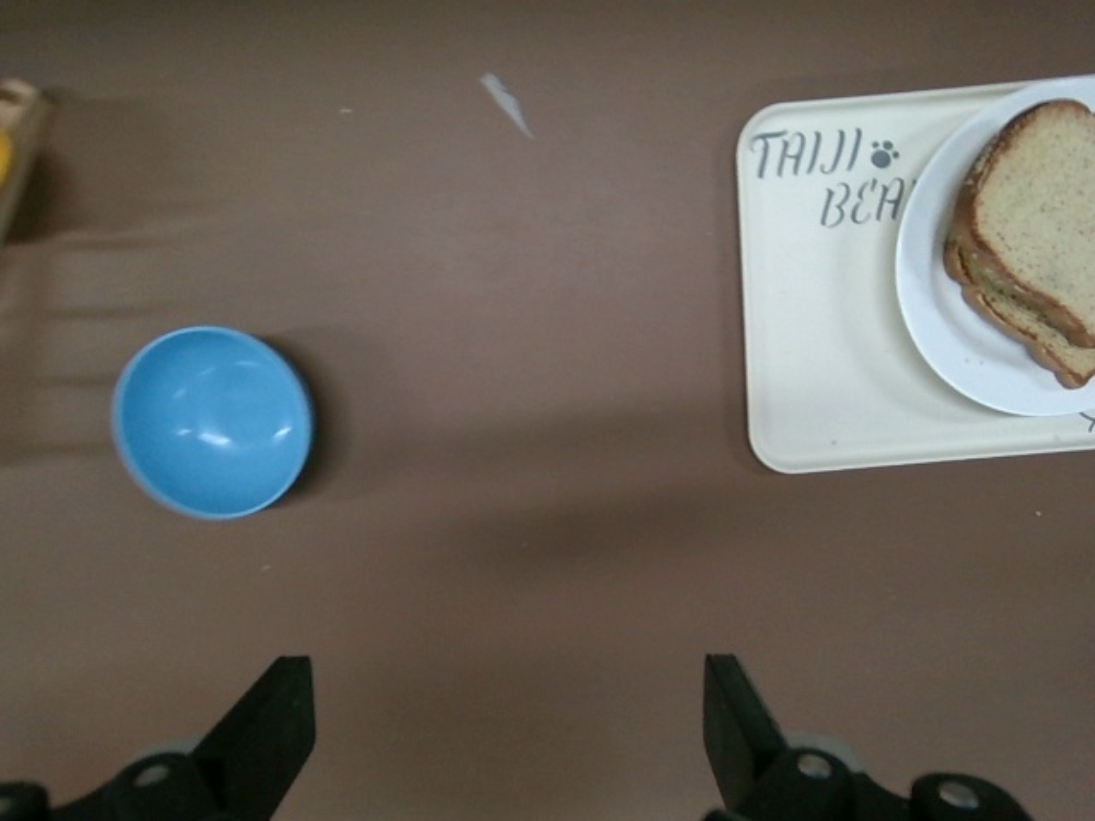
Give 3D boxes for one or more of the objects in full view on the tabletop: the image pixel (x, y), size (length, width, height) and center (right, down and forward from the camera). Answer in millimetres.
blue bowl: [211, 423]; [133, 124, 50]; [-238, 9, 484] mm

